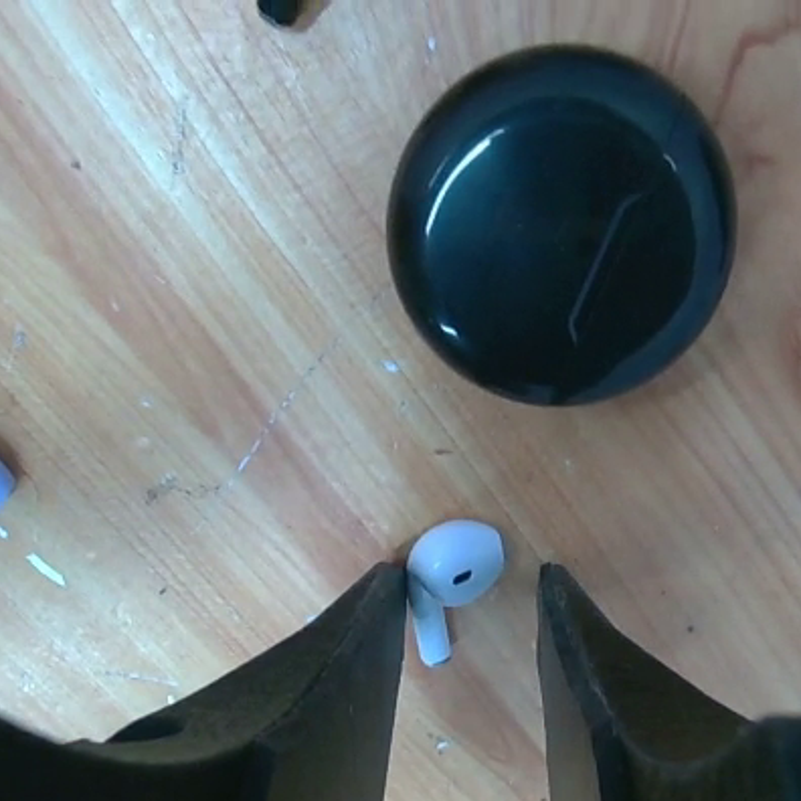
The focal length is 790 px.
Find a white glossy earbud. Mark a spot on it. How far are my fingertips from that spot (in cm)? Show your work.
Where the fingertips would meet: at (469, 584), depth ~ 14.9 cm
White glossy earbud: at (458, 557), depth ~ 14.5 cm
Forward = object depth - fingertip depth = 14.5 - 14.9 = -0.4 cm
Right of the fingertips ~ -0.2 cm
Down from the fingertips ~ -0.5 cm
Total distance = sqrt(forward**2 + right**2 + down**2) = sqrt((-0.4)**2 + (-0.2)**2 + (-0.5)**2) = 0.7 cm
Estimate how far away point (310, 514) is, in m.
0.147
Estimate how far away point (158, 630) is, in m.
0.160
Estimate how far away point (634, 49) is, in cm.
11.2
